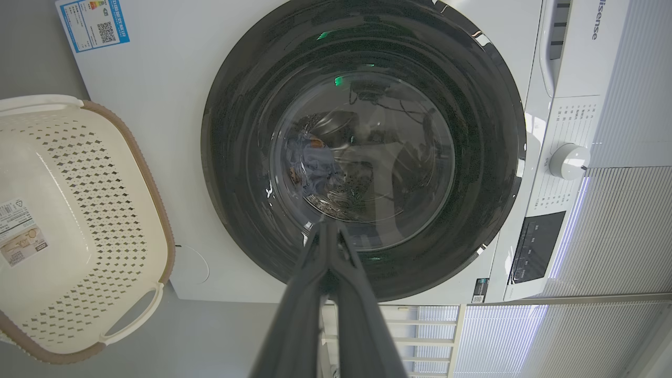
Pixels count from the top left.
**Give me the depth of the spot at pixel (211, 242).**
48 cm.

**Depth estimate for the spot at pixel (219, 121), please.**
35 cm.

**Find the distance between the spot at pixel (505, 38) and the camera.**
29 cm.

